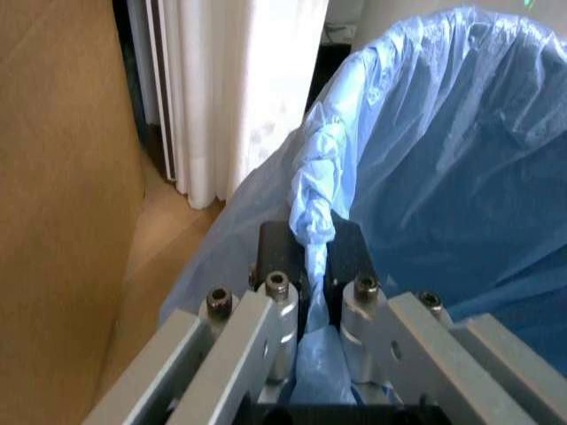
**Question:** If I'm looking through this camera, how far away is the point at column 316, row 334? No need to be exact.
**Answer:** 4 inches

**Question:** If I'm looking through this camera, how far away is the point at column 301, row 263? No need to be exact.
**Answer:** 4 inches

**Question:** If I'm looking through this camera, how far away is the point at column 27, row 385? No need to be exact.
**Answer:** 10 inches

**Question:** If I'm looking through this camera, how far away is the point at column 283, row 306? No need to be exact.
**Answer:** 4 inches

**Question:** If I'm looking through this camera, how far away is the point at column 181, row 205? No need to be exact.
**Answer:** 21 inches

